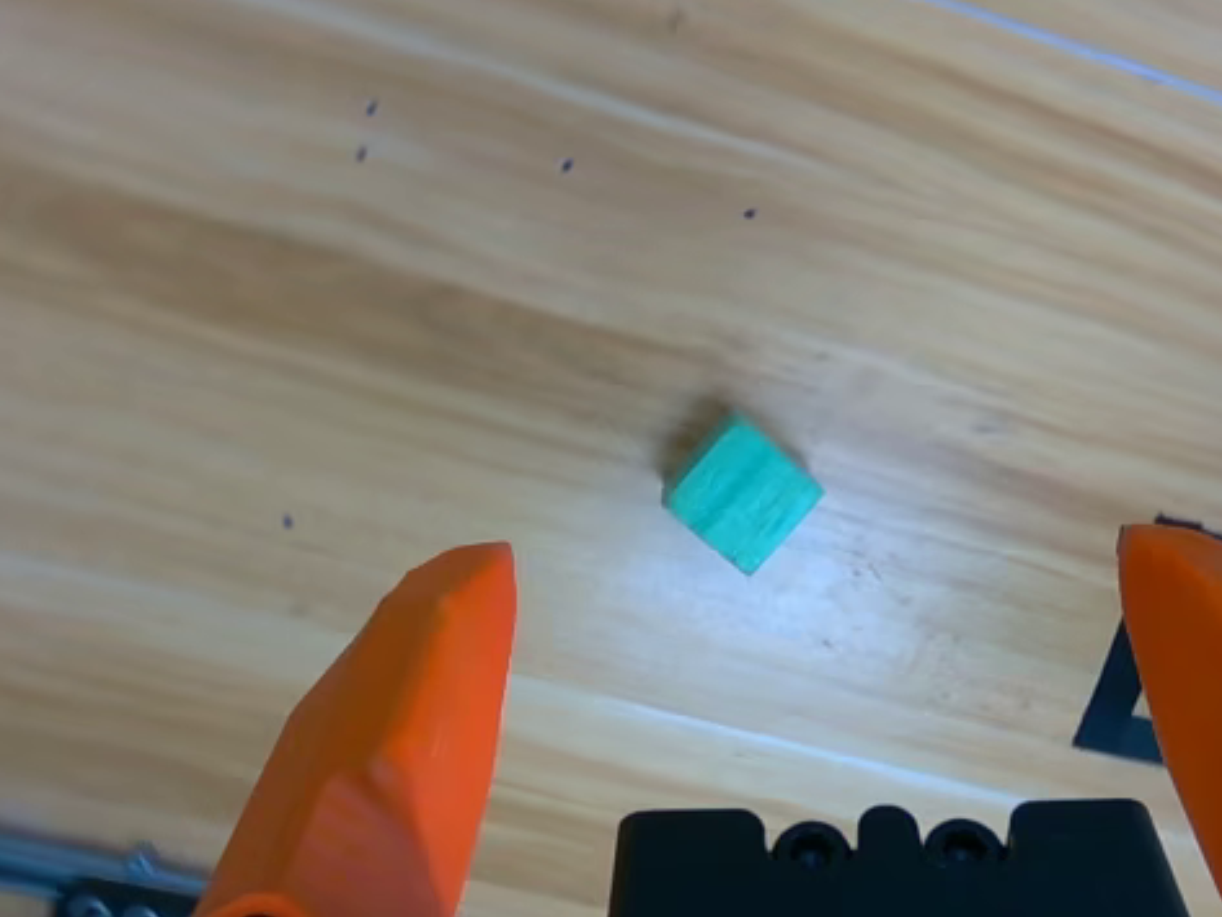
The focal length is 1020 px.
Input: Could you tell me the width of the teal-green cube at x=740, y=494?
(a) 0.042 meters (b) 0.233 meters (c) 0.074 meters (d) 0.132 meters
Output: (a) 0.042 meters
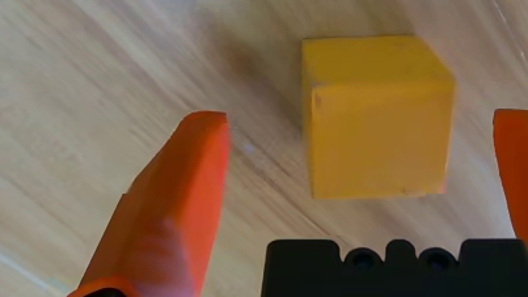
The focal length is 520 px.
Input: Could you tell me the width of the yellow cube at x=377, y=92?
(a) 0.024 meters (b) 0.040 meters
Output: (b) 0.040 meters
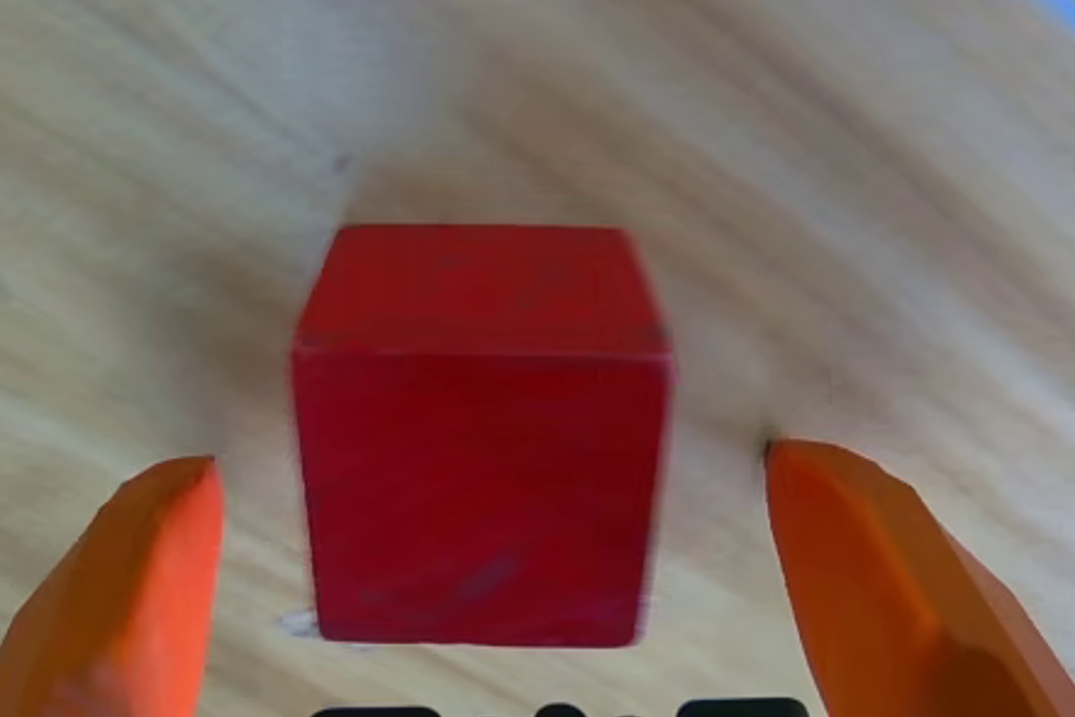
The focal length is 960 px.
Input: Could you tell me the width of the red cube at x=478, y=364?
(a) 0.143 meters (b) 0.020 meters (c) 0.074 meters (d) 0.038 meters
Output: (d) 0.038 meters
